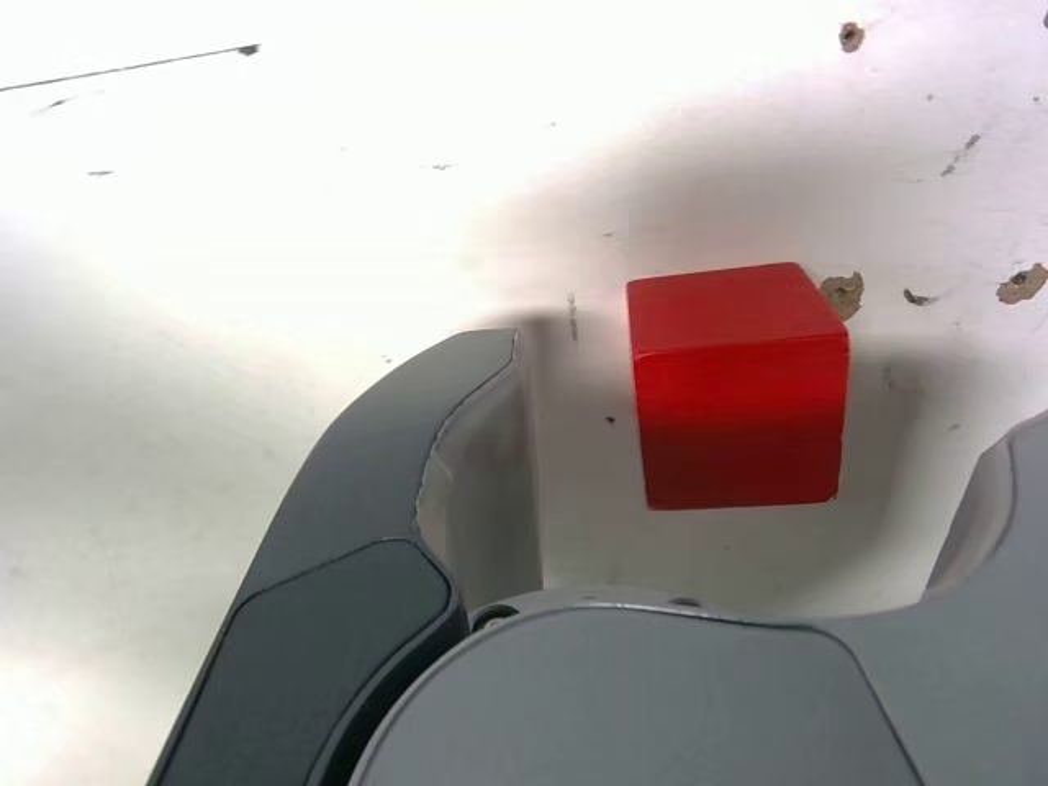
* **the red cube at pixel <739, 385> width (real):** 4.0 centimeters
